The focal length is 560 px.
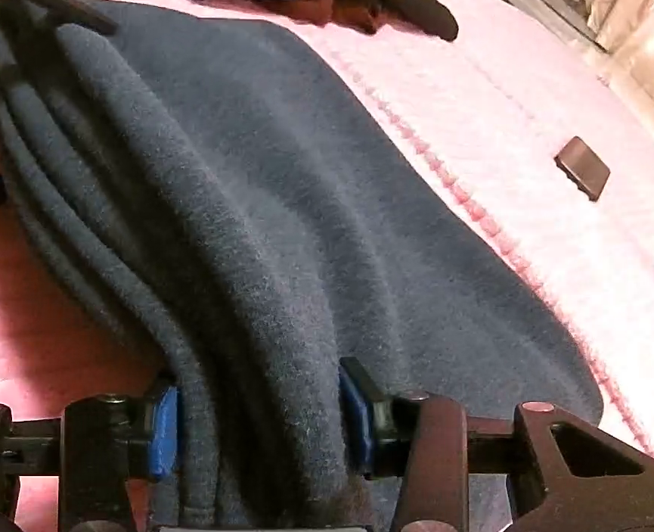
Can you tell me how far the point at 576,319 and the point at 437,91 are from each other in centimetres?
27.2

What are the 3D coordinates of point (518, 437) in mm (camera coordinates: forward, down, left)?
(87, 28, -32)

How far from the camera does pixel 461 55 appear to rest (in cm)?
68.8

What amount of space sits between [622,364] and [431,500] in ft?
1.378

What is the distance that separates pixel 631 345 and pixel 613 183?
341 mm

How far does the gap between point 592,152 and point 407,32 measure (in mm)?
315

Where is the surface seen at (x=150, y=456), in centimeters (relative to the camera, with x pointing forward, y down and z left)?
(8.7, 3.2, 2.9)

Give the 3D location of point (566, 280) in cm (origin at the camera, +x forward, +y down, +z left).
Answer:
(44.6, 1.4, -20.1)

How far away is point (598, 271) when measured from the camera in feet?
1.625

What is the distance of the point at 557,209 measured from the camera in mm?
529

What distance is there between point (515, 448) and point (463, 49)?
0.718 meters

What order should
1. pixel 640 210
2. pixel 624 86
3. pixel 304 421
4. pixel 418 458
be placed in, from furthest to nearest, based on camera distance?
pixel 624 86
pixel 640 210
pixel 304 421
pixel 418 458

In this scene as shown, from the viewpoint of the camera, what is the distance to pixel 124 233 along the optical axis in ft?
0.438

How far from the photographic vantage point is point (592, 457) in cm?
8.0

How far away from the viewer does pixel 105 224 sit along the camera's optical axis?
0.441ft

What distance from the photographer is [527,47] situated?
94.8 cm

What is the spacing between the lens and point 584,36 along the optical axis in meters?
1.634

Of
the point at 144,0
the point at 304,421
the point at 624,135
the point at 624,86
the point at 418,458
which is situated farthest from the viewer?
the point at 624,86

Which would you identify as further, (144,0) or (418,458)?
(144,0)

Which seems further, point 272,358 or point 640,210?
point 640,210

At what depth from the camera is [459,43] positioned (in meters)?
0.720

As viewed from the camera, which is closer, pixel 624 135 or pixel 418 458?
pixel 418 458

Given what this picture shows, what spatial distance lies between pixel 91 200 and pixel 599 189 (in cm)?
63.5
